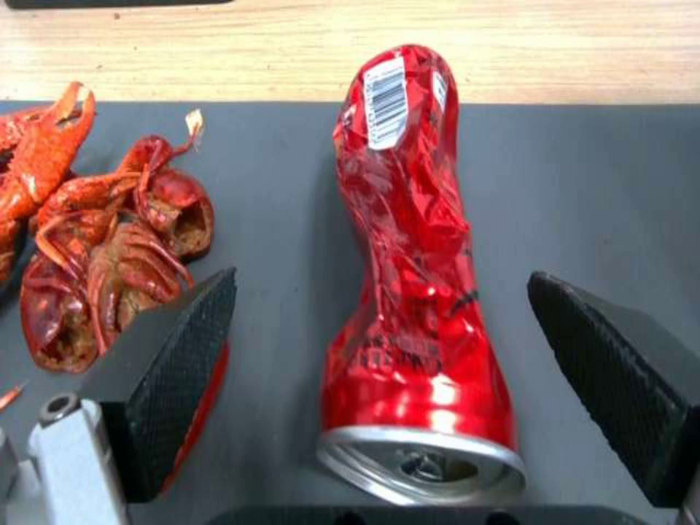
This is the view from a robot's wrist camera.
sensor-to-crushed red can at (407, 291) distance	11.6 cm
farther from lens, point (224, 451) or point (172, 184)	point (172, 184)
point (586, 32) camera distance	29.4 cm
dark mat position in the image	(598, 189)
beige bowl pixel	not visible
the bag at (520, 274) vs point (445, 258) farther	not in the image
